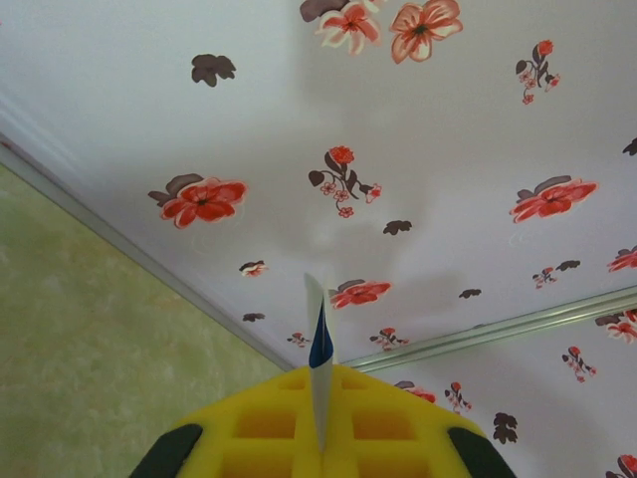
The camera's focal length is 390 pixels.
1. how far is pixel column 387, row 138 from pixel column 483, row 331 in real life
1: 91 cm
2: 58 cm
2
2. In terms of distance from the camera, does pixel column 61, row 284 exceed pixel column 483, row 331?
1: No
2: Yes
1
3. What is the range offset of pixel column 588, row 108 behind pixel column 448, row 19?
1: 9 cm
2: 19 cm
3: 40 cm
1
4. Estimate the distance that separates pixel column 61, row 284 and pixel column 588, row 108.
1: 89 cm
2: 62 cm
2
